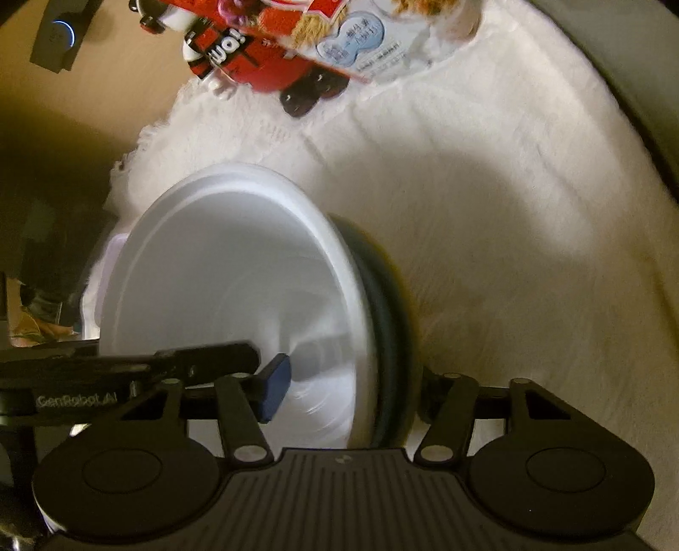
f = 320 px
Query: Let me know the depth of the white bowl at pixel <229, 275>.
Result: 15.2 centimeters
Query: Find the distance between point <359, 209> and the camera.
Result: 22.2 centimeters
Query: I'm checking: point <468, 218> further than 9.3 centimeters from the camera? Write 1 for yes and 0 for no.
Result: 1
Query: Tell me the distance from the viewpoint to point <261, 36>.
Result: 19.3 centimeters
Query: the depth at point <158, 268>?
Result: 13.4 centimeters
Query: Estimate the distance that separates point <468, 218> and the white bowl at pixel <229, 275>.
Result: 13.3 centimeters
